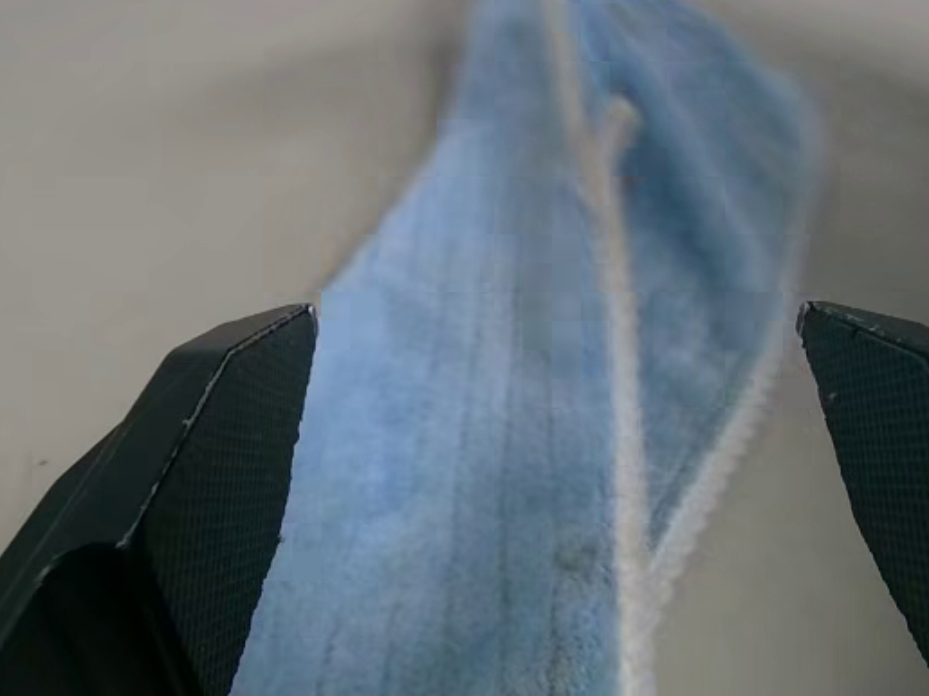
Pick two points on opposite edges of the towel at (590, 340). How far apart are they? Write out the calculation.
Real size ≈ 12.9 cm
Opposite edges: (358, 252), (759, 405)
Size in the image = √((759 − 358)² + (405 − 252)²) = 429 px
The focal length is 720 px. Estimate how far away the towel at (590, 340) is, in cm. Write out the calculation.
Distance from the camera = focal length × real size / size in the image = 720 × 12.9 / 429 = 21.7 cm
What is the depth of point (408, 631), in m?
0.14
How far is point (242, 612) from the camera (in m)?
0.07
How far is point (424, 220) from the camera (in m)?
0.24
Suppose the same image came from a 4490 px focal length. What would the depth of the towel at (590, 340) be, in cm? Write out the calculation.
Distance from the camera = focal length × real size / size in the image = 4490 × 12.9 / 429 = 135.0 cm
